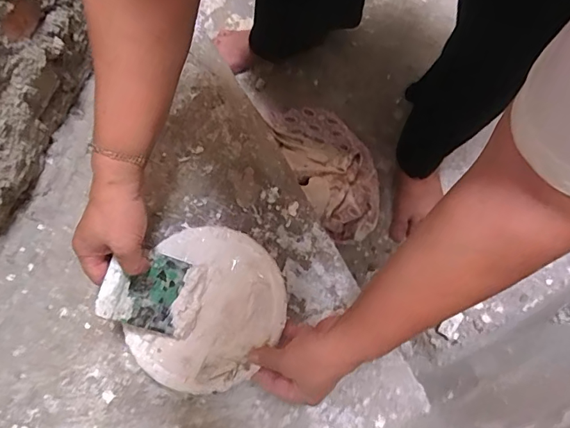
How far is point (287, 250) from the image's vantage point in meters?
0.580

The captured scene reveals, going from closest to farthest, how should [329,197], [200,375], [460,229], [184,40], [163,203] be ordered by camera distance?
1. [460,229]
2. [184,40]
3. [200,375]
4. [163,203]
5. [329,197]

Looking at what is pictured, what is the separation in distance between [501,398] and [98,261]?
40.5 cm

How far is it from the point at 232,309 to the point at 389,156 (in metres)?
0.520

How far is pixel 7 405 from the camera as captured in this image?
509 millimetres

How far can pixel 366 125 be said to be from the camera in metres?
0.902

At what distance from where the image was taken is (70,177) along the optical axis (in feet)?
1.908

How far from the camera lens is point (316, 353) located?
0.419m

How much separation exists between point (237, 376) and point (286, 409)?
8.7cm

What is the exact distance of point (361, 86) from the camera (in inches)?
36.19

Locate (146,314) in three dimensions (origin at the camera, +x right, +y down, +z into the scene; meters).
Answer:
(-0.145, 0.106, 0.480)

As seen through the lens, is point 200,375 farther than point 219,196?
No

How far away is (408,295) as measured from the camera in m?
0.353

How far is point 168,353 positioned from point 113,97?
270 millimetres

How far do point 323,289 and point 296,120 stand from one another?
0.398 m

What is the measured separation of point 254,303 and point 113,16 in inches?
12.13

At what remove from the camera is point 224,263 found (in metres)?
0.522

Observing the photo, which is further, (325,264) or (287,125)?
(287,125)

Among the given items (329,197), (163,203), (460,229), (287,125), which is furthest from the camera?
(287,125)

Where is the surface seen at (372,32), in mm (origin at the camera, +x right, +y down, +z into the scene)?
(181, -375, 949)

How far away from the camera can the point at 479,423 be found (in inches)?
15.71

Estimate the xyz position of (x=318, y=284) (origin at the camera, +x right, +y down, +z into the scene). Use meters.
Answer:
(0.042, 0.088, 0.568)

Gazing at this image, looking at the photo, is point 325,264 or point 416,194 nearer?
point 325,264
